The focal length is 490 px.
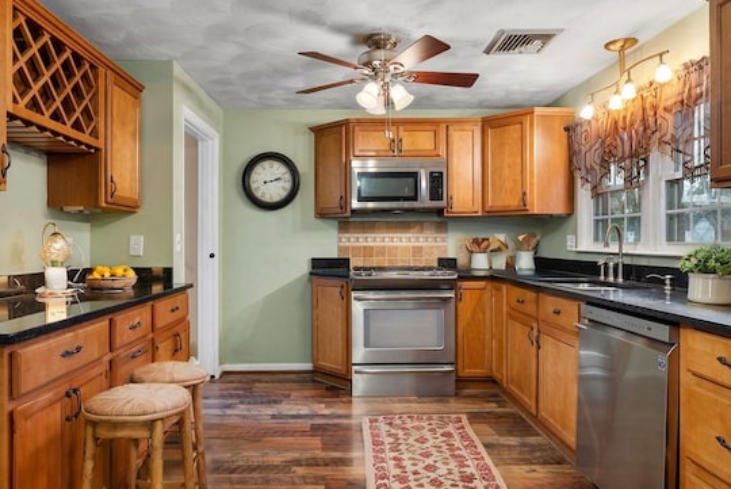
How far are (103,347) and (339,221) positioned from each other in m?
2.69

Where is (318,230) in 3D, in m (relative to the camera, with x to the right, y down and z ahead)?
(-0.42, -0.12, 4.36)

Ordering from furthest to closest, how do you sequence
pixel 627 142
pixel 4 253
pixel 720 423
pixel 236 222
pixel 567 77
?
1. pixel 236 222
2. pixel 567 77
3. pixel 627 142
4. pixel 4 253
5. pixel 720 423

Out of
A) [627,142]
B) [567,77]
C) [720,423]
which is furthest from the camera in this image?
[567,77]

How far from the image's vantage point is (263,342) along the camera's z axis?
4299 mm

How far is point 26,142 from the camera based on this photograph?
7.74 feet

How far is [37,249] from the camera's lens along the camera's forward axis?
2.55m

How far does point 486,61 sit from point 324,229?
1932mm

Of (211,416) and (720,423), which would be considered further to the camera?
(211,416)

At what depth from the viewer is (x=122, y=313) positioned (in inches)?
81.3

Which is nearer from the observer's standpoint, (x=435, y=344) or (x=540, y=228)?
(x=435, y=344)

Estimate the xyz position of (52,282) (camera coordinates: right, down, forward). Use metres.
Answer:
(-1.55, 0.19, 2.35)

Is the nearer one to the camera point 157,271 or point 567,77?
point 157,271

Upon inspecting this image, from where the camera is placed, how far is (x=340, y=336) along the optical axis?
384 centimetres

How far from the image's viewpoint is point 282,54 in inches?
120

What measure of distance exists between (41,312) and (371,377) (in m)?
2.40

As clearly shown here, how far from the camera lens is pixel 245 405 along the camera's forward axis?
3.38 meters

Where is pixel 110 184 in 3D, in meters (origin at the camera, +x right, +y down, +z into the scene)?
(-1.42, -0.33, 2.68)

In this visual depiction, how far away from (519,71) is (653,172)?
1100mm

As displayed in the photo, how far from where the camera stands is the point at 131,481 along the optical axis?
1.89m

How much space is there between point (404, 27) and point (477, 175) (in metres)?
1.71

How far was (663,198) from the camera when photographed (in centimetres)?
290

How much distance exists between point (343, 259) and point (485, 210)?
4.24 feet
